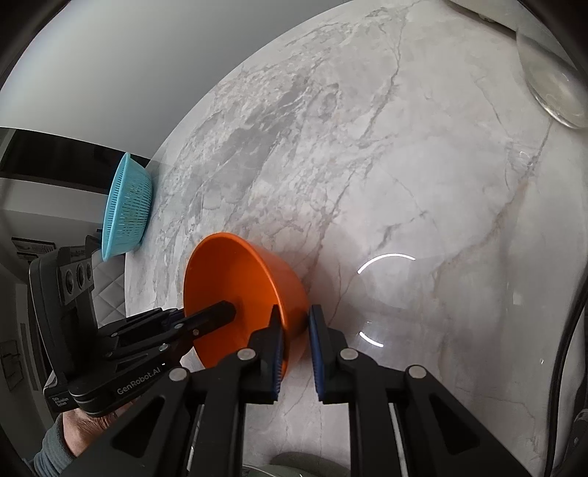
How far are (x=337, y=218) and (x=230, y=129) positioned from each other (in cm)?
21.8

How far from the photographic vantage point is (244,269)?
0.555 ft

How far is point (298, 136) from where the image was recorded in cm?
20.0

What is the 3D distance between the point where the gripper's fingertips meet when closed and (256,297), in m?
0.049

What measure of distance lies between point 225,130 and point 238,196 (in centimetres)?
12.7

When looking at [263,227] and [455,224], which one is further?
[263,227]

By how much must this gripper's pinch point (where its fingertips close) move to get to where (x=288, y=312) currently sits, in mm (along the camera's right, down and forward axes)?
(-4, -8, -23)

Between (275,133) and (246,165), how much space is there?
1.96 inches

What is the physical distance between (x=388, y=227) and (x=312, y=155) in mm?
96

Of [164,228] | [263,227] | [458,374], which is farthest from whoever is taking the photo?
[164,228]

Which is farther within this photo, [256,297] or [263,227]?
[263,227]

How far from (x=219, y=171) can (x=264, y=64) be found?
0.635 ft

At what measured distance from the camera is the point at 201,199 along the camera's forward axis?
0.289 meters

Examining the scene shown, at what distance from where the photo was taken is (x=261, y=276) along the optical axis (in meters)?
0.163

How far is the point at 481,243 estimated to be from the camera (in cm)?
10.6

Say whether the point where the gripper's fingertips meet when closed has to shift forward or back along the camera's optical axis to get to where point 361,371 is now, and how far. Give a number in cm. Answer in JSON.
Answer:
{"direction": "back", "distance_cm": 6.2}

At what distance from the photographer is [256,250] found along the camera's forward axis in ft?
0.390

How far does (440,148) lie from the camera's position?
0.407ft

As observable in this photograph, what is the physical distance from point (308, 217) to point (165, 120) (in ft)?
2.961

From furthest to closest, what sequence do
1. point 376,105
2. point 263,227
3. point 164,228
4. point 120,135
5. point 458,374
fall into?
point 120,135, point 164,228, point 263,227, point 376,105, point 458,374

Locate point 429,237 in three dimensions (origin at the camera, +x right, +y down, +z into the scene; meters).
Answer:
(0.088, -0.010, 0.128)

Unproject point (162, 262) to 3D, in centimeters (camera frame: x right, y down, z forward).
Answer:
(-23.7, 1.7, 35.3)

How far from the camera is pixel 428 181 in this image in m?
0.130

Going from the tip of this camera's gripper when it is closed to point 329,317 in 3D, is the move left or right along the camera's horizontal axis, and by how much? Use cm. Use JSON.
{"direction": "right", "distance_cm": 2.5}

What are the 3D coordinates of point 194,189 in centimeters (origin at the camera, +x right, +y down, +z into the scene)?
(-15.2, -9.7, 30.7)

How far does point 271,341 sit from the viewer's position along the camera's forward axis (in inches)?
3.49
